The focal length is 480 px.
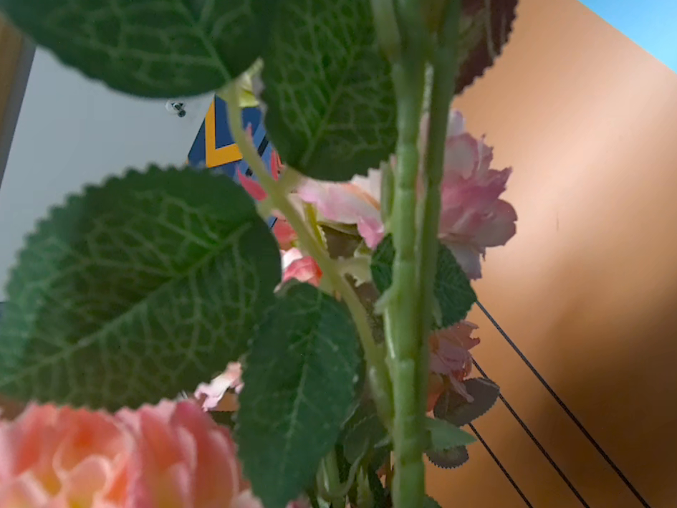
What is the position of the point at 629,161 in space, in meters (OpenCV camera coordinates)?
(0.201, -0.059, 0.310)

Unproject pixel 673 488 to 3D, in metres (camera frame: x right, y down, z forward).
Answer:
(0.222, 0.145, 0.282)

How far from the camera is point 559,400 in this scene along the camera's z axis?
33.7 centimetres

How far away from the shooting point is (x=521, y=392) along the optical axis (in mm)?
356

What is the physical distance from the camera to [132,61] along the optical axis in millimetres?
67

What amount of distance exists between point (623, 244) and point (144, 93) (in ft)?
1.080

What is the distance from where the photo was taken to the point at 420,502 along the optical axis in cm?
8.1

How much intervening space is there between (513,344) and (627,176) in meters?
0.141

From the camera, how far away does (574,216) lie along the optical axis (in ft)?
1.093

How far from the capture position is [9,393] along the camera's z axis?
0.072 metres

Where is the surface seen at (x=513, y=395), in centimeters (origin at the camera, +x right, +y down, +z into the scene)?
(14.0, 10.5, 36.1)

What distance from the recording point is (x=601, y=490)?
0.313 metres

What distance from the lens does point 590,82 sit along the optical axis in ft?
1.082

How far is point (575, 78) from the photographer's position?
33.7 cm

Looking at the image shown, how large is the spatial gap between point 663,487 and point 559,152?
0.753 feet

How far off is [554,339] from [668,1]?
22.6 centimetres

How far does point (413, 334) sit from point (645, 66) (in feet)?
1.067
